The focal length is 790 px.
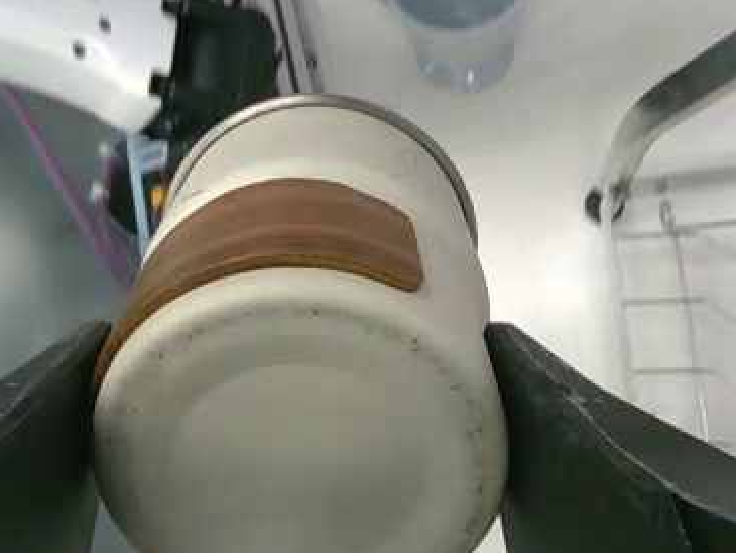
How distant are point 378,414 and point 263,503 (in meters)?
0.023

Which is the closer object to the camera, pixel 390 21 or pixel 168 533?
pixel 168 533

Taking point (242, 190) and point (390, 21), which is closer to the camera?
point (242, 190)

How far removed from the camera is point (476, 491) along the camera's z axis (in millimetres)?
119

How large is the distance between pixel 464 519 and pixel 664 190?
42.8cm

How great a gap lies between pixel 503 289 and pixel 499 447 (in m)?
0.393

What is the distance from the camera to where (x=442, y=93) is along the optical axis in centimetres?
54.1

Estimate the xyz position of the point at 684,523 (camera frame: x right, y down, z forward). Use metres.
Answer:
(0.026, 0.021, 0.069)

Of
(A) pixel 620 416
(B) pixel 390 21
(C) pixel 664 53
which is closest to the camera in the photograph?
(A) pixel 620 416

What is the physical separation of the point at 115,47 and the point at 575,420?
355mm

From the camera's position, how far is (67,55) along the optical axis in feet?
1.250

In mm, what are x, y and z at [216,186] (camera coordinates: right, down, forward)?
(-27, -16, 138)

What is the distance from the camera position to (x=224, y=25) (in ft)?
1.375

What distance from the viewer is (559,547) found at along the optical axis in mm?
101

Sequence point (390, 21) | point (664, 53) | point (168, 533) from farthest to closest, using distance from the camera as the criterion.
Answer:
point (390, 21)
point (664, 53)
point (168, 533)

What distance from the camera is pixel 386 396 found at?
4.36 inches

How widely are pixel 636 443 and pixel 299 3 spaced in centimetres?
53.7

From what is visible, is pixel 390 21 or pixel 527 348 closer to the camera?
pixel 527 348

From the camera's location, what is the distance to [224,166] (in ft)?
0.474

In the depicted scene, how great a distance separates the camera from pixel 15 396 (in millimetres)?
100

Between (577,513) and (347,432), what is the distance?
3.3cm

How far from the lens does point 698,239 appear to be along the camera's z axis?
0.494m

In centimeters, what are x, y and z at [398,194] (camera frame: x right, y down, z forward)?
(0.5, -1.4, 13.8)
